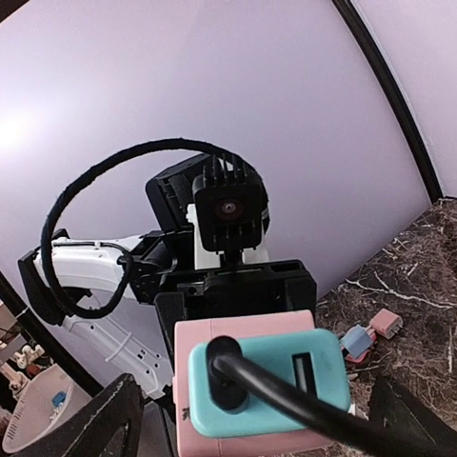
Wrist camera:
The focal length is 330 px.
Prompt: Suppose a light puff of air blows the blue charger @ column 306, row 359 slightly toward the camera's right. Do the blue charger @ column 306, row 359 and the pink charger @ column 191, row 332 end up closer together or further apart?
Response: Further apart

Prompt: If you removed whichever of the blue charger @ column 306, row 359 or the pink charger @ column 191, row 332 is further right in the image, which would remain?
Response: The pink charger

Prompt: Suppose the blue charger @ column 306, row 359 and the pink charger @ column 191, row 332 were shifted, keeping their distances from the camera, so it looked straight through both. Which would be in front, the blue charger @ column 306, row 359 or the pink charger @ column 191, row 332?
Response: The blue charger

